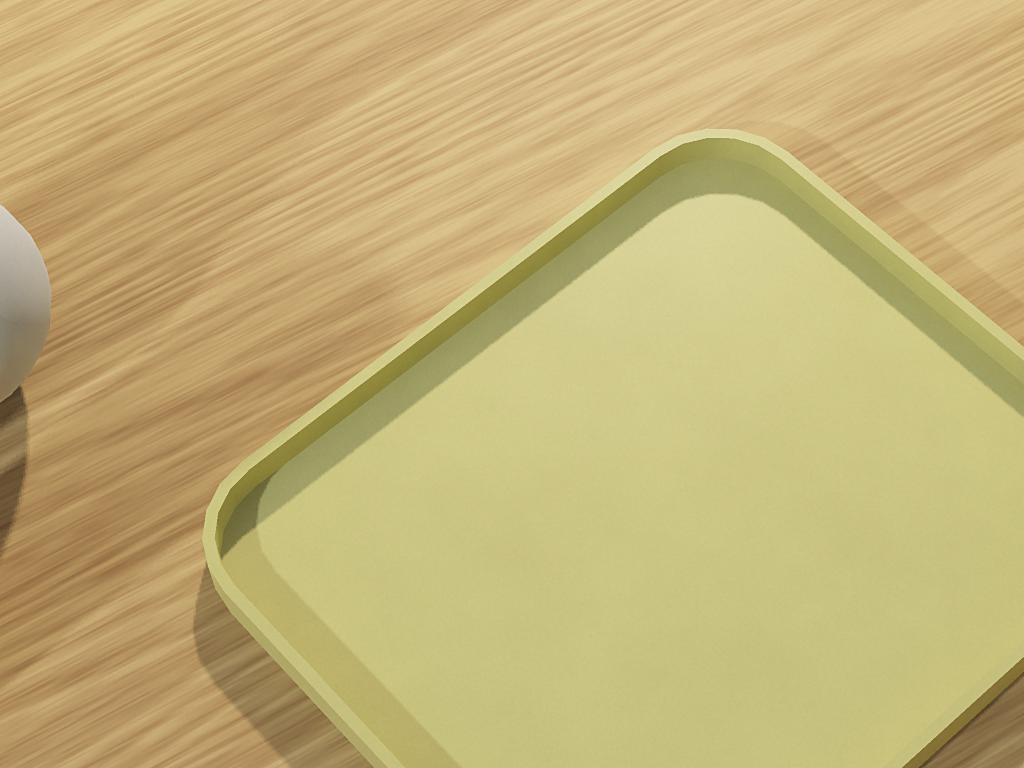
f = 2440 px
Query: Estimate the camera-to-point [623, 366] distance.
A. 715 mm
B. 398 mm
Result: A
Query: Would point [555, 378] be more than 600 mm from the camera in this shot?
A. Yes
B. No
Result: A
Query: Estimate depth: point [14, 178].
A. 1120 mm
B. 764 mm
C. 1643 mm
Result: B
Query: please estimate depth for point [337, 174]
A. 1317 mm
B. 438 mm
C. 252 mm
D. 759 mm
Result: D
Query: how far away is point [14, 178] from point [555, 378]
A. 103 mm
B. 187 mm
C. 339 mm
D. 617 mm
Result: B
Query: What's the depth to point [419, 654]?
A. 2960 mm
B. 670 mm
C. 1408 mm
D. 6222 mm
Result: B
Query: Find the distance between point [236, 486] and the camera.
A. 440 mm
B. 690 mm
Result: B
